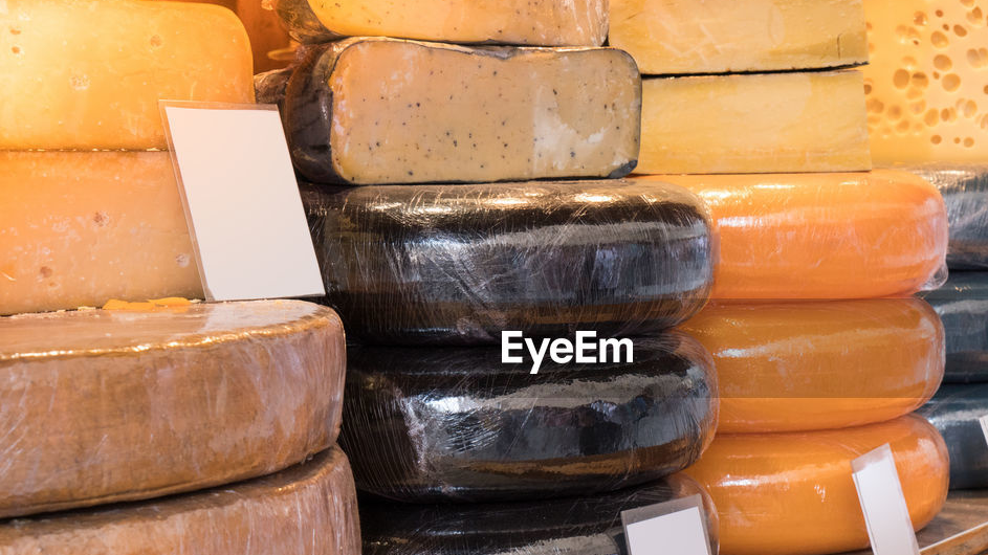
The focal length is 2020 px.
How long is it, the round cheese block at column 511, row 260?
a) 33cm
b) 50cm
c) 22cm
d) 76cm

a

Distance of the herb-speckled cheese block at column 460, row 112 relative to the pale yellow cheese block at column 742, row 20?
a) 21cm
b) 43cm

b

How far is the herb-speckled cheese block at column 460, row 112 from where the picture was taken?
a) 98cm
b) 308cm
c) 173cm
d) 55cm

c

